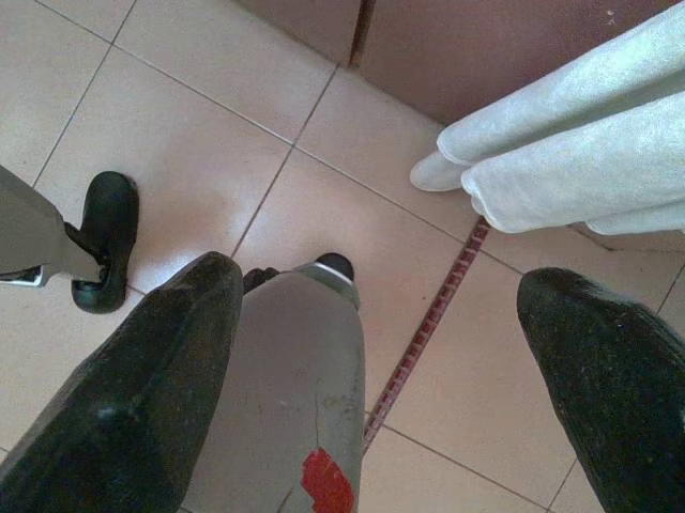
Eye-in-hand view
- How far is point <118, 346> from me, looking through this camera? Measure in centimeters.
- 6.3 cm
- How far is point <33, 206> from me, looking through this camera? Measure in centimeters.
- 37.5 cm
- How far is point <517, 106> from me, looking through this camera? Measure in centimeters.
- 27.7 cm
- How far is point <152, 254> from me, looking through this camera? Measure in centimeters.
- 62.8 cm
